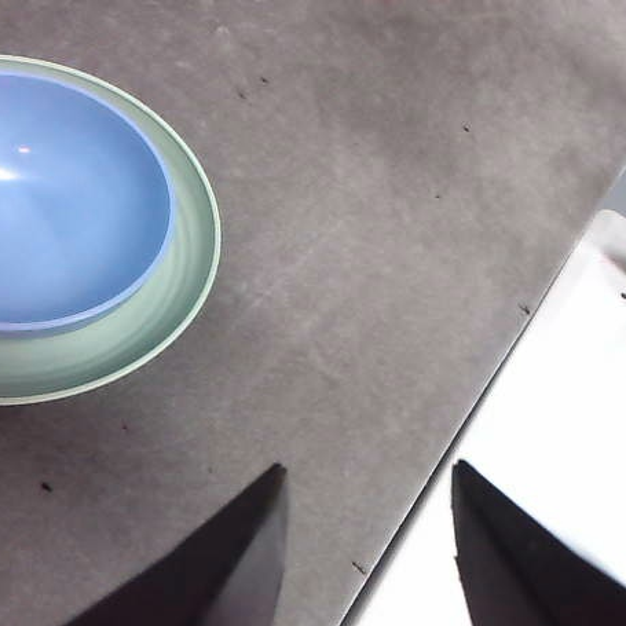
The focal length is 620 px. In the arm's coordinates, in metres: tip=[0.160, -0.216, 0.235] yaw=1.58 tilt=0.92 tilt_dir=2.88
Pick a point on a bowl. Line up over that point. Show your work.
Bowl: at (48, 200)
Going straight down, the gripper lands at: (227, 602)
Offset right in the picture ≈ -0.114 m
Offset up in the picture ≈ 0.178 m
Picture right, in the arm's axes = (cos(yaw), sin(yaw)) = (cos(1.58), sin(1.58)) = (-0.009, 1.000)
Picture up, in the arm's axes = (-sin(yaw), cos(yaw)) = (-1.000, -0.009)
Move = offset right × picture right + offset up × picture up = -0.114 × (-0.009, 1.000) + 0.178 × (-1.000, -0.009) = (-0.177, -0.116) m
Goal = tip + move = (0.160, -0.216) + (-0.177, -0.116) = (-0.017, -0.332) m
Length of the move = √((-0.177)² + (-0.116)²) = 0.212 m
Lined up before the move (within 0.02 m)? 0.212 ≥ 0.02, so no
